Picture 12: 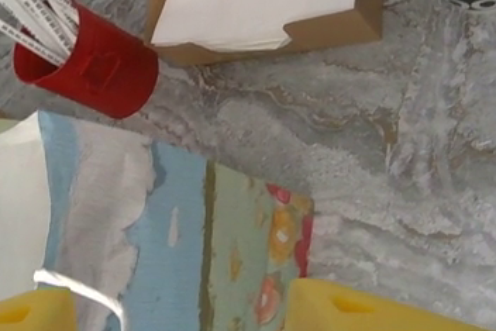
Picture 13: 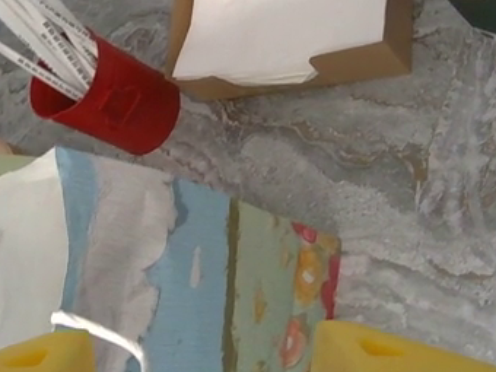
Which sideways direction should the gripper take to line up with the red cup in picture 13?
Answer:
left
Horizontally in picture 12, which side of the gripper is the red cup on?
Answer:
left
